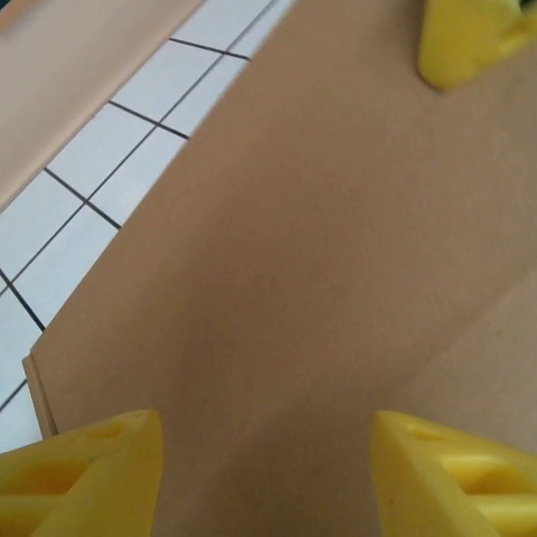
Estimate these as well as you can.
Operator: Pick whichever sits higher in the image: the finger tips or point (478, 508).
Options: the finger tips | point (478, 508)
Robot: the finger tips
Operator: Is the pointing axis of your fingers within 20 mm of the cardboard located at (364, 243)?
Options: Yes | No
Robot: No
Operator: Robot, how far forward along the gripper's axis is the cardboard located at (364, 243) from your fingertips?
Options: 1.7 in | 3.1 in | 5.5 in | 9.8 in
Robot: 3.1 in
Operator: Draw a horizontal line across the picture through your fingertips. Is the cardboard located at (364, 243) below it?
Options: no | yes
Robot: no
